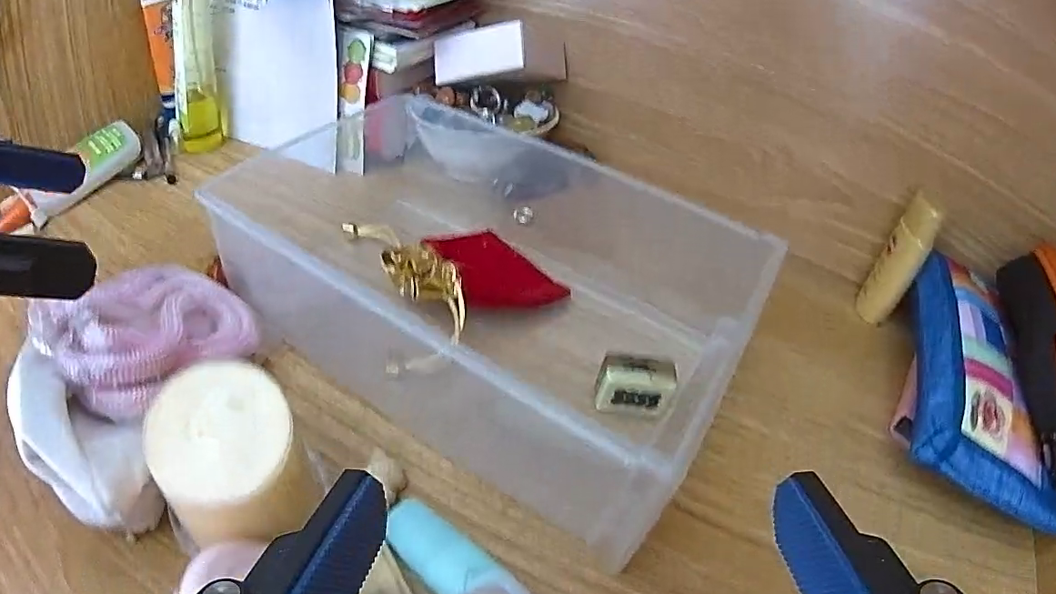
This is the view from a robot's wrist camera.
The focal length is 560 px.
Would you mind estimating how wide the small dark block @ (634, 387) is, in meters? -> The small dark block @ (634, 387): about 0.037 meters.
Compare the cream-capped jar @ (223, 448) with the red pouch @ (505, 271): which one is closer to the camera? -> Closer: the cream-capped jar
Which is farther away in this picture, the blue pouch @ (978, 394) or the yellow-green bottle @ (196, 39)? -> The yellow-green bottle, I'd say.
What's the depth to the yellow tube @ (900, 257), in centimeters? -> It's 33.0 centimeters away.
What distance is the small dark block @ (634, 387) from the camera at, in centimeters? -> It's 25.6 centimeters away.
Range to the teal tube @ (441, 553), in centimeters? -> It's 19.4 centimeters away.
